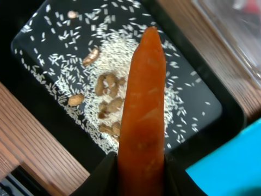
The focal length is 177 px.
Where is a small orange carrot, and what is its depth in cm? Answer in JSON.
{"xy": [142, 103], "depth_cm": 8.5}
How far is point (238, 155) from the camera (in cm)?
23.1
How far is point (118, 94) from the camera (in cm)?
21.6
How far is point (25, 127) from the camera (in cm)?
26.2
